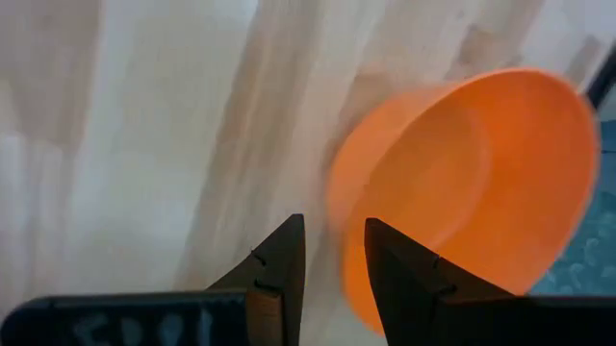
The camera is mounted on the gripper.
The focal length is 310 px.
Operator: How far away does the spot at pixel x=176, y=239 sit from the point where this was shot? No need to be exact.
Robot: 13 cm
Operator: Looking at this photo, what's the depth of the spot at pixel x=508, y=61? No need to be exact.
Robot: 15 cm
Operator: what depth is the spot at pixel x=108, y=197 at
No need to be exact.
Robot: 12 cm
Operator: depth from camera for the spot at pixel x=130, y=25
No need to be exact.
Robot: 10 cm
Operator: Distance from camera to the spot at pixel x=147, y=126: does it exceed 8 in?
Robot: no
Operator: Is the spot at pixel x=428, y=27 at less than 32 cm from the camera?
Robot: yes
